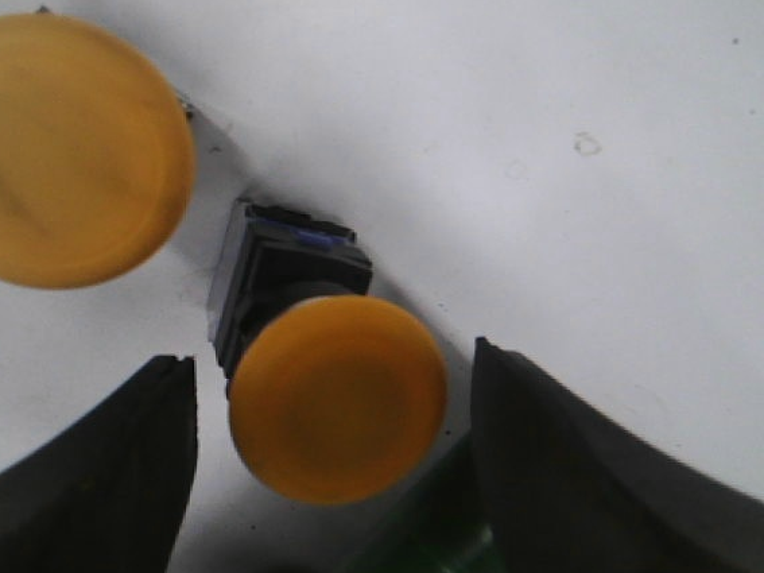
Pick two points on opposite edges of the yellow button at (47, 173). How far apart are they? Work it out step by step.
Actual size: about 3.7 cm
Endpoints: (47, 15), (47, 286)
Apparent size = 286 - 15 = 271 px
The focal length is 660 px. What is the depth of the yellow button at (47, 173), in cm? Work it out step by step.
Depth = focal length * actual size / apparent size = 660 * 3.7 / 271 = 9.0 cm
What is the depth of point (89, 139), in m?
0.090
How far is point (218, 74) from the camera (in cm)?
16.3
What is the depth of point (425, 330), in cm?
11.5
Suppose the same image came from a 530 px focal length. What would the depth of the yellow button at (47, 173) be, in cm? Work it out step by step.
Depth = focal length * actual size / apparent size = 530 * 3.7 / 271 = 7.2 cm
